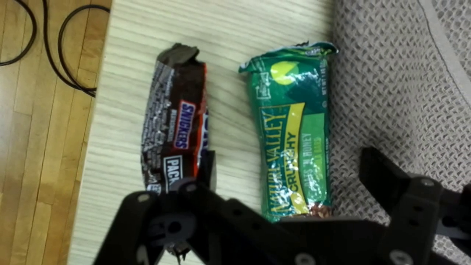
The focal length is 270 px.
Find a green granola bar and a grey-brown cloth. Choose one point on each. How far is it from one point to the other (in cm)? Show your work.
Green granola bar: pixel (291, 139), depth ≈ 15.0 cm
Grey-brown cloth: pixel (383, 110), depth ≈ 15.2 cm
Gap across the image ≈ 5.5 cm
Depth gap = 15.2 − 15.0 = 0.2 cm
Distance = √(gap across the image² + depth gap²) = √(5.5² + 0.2²) = 5.5 cm
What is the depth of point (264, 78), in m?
0.139
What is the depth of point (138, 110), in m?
0.166
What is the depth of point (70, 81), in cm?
86.8
